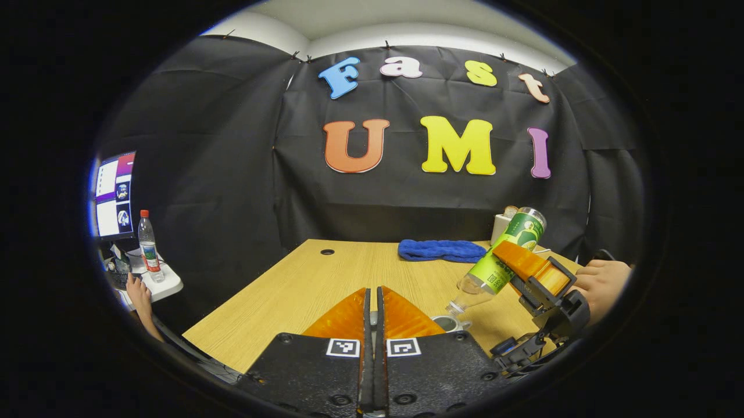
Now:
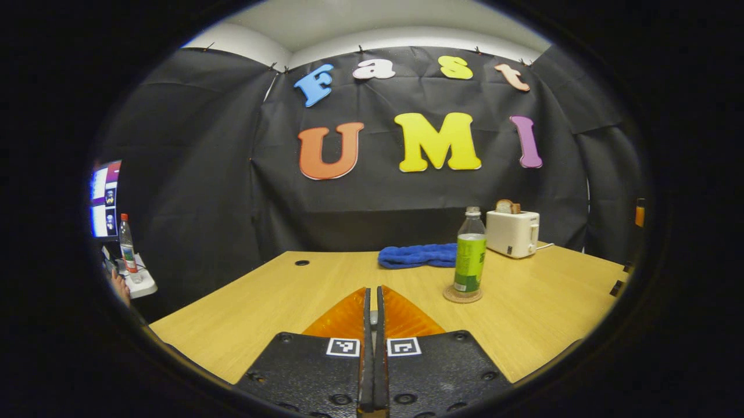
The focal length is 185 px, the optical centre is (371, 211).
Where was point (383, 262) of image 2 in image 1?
[404, 255]
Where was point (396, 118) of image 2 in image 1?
[422, 120]
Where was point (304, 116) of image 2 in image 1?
[329, 108]
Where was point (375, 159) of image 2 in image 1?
[399, 158]
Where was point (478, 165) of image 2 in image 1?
[492, 171]
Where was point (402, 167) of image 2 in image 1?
[424, 167]
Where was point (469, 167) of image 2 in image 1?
[485, 172]
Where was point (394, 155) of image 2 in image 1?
[418, 155]
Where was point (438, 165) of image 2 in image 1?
[457, 168]
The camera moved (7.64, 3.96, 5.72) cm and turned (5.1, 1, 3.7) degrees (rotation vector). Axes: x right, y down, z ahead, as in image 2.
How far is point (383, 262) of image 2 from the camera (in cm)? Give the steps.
Same point in image 1: (404, 255)
Lens distortion: too large to triangulate
Depth ≈ 53.1 cm
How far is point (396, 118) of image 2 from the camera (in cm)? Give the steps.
Same point in image 1: (422, 120)
Lens distortion: too large to triangulate
Depth ≈ 70.0 cm
